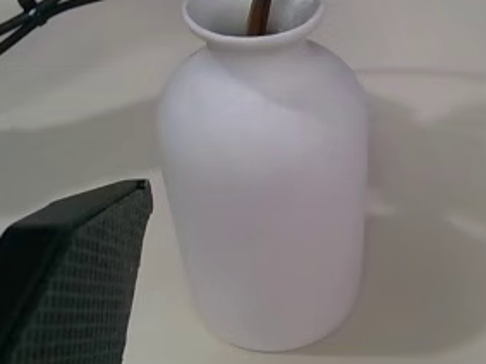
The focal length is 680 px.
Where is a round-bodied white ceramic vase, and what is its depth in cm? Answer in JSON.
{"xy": [263, 188], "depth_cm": 20.9}
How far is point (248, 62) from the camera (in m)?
0.200
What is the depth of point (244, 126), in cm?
20.2
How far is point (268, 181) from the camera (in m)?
0.208
